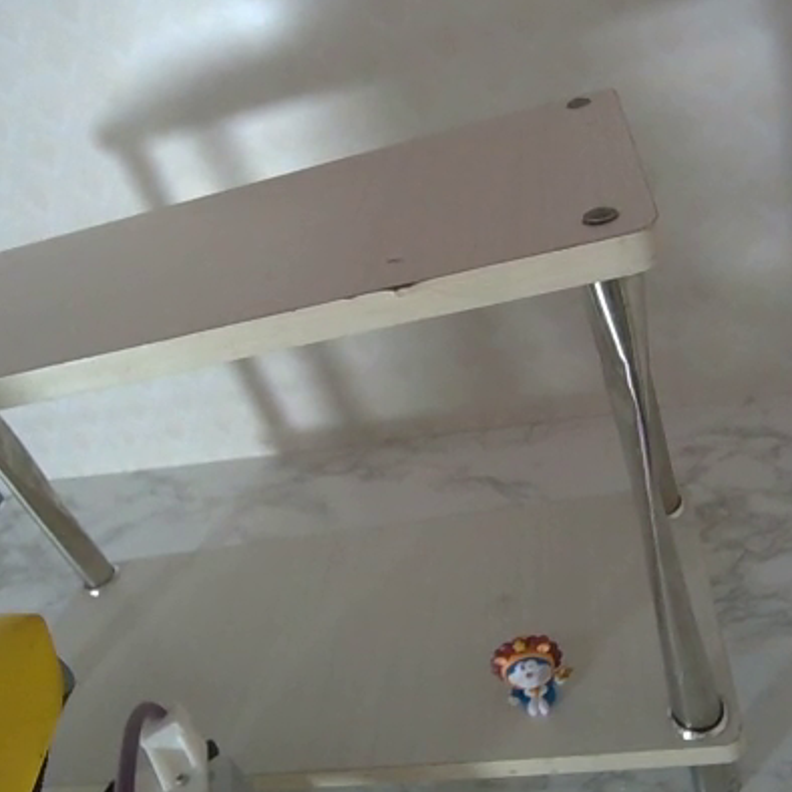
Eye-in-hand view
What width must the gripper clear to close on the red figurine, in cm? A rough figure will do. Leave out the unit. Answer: 3
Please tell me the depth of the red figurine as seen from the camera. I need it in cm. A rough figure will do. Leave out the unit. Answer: 43
